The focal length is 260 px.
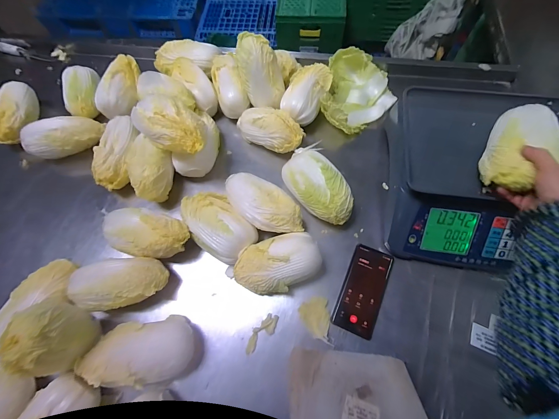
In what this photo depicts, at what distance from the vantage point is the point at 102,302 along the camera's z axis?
47.2cm

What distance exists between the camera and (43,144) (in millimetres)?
622

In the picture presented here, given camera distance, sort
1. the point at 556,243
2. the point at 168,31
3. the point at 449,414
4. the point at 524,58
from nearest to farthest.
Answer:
the point at 556,243
the point at 449,414
the point at 524,58
the point at 168,31

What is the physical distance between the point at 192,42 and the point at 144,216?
1.686 feet

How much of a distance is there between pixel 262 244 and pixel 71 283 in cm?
36.2

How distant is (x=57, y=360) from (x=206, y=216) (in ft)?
1.030

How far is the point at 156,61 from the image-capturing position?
0.744 metres

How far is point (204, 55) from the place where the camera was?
71.6cm

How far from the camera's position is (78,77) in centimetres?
69.1

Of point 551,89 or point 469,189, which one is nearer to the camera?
point 469,189

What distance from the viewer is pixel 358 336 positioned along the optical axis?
0.497 metres

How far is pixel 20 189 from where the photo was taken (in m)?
0.665

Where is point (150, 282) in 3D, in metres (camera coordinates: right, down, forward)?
(-0.239, 0.136, 0.488)

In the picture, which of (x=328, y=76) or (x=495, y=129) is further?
(x=328, y=76)

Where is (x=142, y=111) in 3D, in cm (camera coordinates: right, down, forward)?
(-27.8, -19.9, 53.6)

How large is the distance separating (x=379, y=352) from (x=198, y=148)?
1.707 feet

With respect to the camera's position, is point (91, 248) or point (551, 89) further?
point (551, 89)

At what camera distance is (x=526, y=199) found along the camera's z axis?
41.2cm

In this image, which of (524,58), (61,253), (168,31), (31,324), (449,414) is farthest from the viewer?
(168,31)

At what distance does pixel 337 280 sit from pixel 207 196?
31.9 centimetres

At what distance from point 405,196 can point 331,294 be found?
23.8 centimetres

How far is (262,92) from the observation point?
62.8 centimetres

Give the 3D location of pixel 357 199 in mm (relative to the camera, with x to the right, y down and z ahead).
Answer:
(177, -22, 595)
